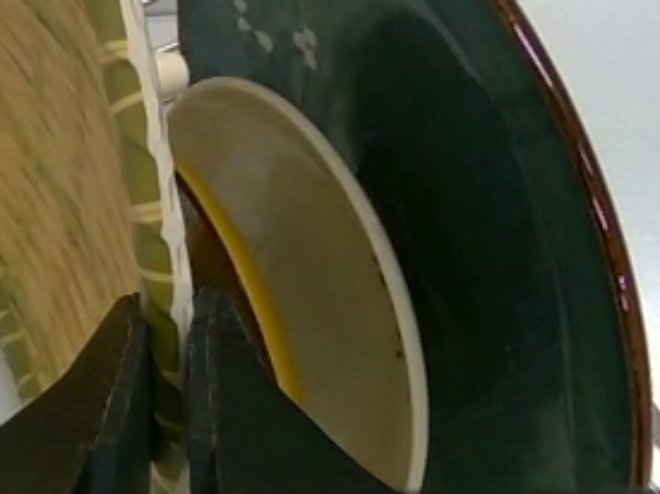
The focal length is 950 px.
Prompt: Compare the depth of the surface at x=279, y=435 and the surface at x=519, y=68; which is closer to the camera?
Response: The surface at x=279, y=435

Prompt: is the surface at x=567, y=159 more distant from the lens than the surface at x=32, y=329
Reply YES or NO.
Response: NO

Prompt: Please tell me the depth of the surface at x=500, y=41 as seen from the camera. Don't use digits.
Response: Seventeen centimetres

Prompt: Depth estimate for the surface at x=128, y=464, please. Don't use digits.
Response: Eight centimetres

